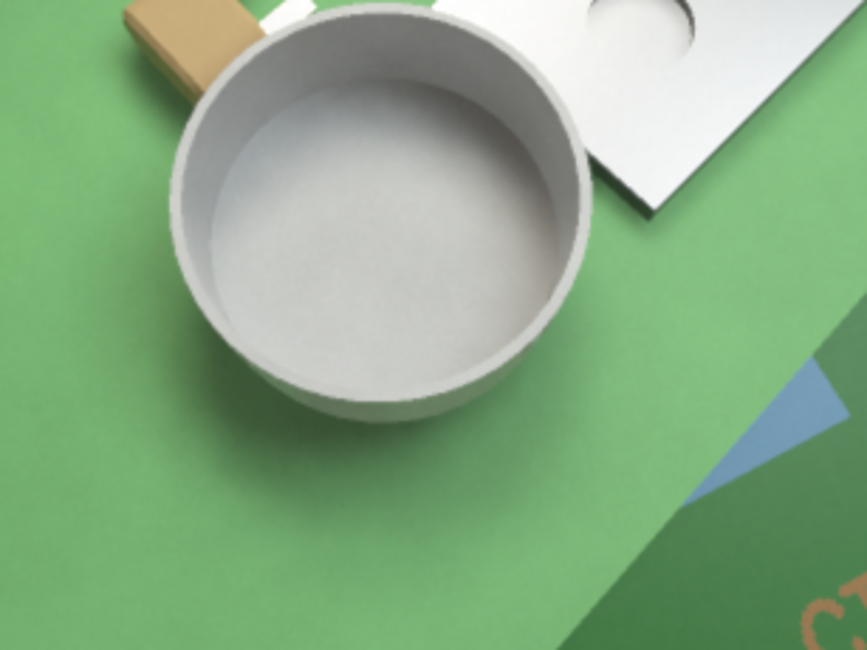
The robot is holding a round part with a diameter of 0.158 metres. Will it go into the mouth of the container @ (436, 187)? no
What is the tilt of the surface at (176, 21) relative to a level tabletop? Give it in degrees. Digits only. 0
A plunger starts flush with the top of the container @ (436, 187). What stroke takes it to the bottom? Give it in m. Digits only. 0.033
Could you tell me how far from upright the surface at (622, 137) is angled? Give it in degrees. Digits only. 90
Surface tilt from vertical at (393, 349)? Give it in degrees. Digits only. 90
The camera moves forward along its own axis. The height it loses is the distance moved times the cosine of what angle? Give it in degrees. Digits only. 13
